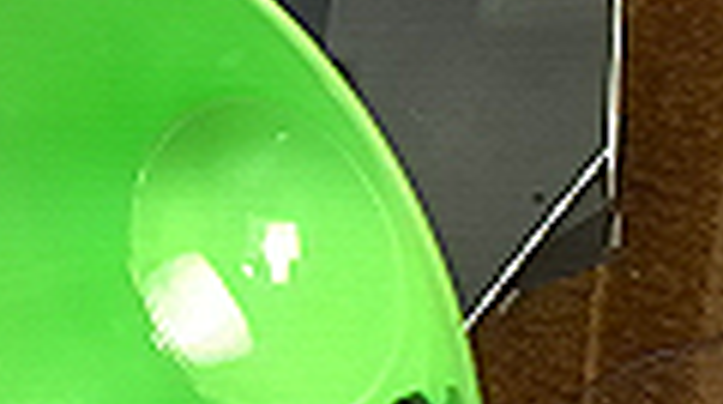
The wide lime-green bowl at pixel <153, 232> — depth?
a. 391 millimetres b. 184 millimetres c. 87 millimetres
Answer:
b
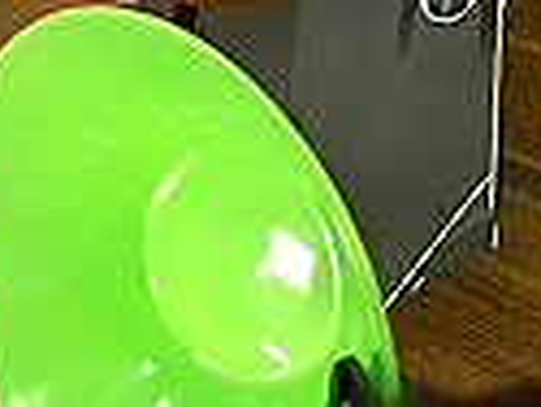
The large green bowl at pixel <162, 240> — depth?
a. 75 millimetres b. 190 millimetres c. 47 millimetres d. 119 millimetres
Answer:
b
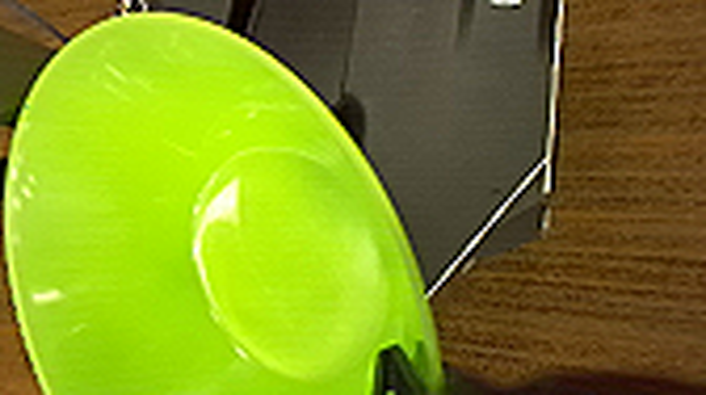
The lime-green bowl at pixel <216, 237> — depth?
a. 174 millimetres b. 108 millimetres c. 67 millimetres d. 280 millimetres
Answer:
a
